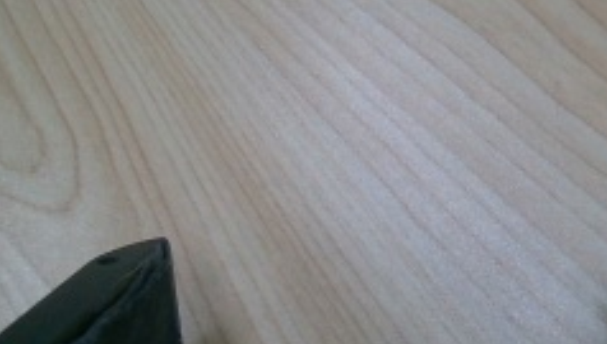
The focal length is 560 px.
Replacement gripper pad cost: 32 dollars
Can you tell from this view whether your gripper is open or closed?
No, it can't be told

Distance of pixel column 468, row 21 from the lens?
approx. 13.8cm

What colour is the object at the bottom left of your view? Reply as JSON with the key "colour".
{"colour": "black"}

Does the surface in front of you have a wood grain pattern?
Yes, it does

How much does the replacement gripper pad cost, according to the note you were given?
32 dollars

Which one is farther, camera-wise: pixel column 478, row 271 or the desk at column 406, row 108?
the desk at column 406, row 108

